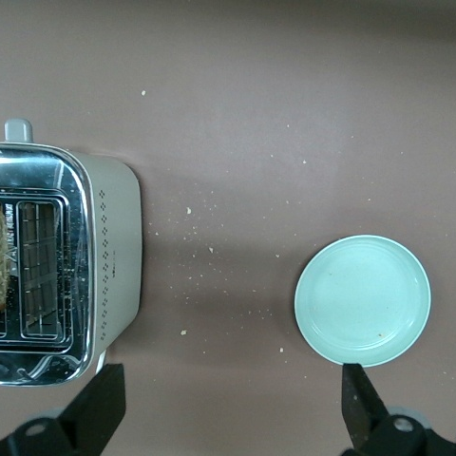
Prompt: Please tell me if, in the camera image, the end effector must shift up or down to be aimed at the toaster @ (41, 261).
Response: up

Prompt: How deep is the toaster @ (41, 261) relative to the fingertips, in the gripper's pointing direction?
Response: about 0.211 m

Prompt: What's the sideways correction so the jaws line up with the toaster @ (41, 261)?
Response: 0.211 m to the left

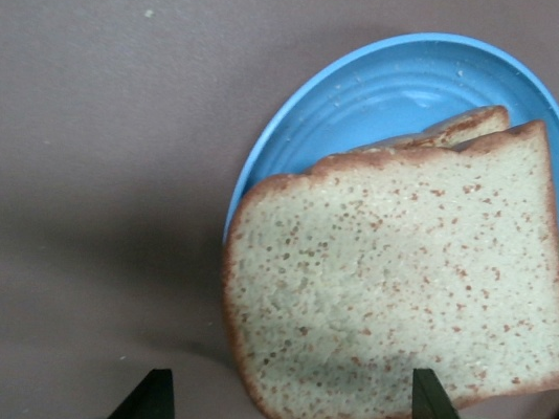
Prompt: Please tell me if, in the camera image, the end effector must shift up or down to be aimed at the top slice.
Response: up

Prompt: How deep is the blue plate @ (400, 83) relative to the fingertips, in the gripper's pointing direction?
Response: about 0.039 m

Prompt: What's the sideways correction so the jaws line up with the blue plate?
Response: 0.049 m to the right

